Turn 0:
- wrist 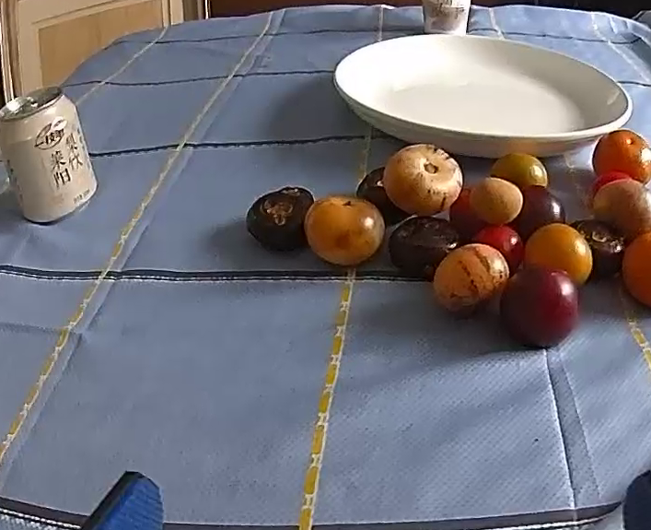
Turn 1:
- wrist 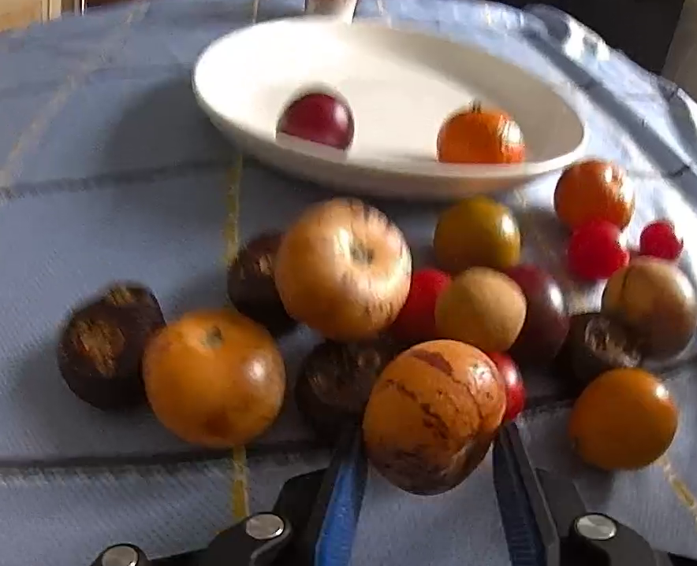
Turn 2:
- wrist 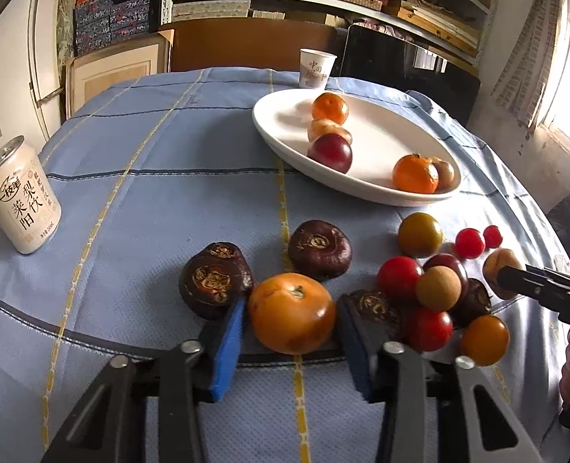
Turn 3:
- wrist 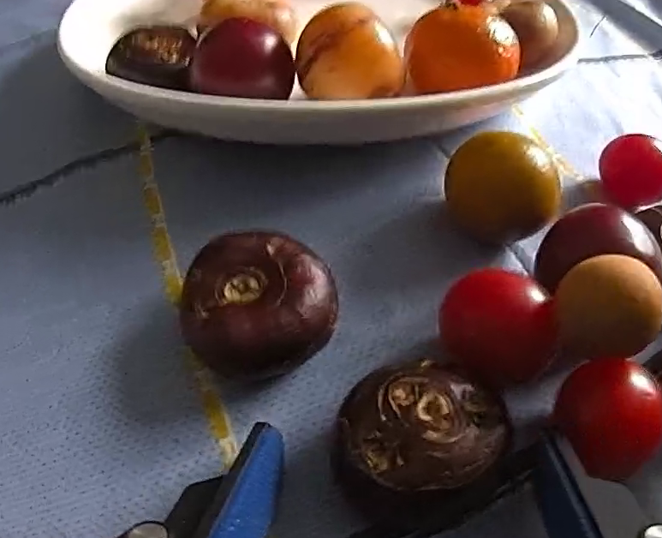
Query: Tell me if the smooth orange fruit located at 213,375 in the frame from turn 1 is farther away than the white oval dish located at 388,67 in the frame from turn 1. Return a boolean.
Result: false
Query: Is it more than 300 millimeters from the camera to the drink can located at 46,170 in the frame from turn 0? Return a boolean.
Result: true
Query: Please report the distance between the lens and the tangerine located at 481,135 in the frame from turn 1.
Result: 229 millimeters
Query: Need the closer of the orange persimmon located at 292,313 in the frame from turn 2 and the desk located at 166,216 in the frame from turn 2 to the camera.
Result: the orange persimmon
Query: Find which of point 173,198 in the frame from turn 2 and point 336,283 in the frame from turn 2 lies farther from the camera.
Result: point 173,198 in the frame from turn 2
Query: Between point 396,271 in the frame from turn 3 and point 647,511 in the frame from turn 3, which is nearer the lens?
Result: point 647,511 in the frame from turn 3
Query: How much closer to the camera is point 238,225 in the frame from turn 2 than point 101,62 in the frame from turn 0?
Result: 510 millimeters
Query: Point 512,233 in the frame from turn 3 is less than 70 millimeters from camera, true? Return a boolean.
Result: false
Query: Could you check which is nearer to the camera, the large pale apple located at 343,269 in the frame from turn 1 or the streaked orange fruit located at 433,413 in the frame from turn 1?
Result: the streaked orange fruit
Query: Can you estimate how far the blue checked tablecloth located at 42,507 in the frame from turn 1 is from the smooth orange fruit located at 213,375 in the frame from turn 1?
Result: 80 millimeters
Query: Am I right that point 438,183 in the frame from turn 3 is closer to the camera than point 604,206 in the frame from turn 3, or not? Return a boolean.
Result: false
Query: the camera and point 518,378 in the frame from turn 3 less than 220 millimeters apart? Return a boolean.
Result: true
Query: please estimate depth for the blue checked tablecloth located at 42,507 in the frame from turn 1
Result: 124 millimeters
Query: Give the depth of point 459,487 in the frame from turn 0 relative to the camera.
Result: 199 millimeters
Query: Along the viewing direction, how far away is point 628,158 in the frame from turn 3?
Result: 176 millimeters
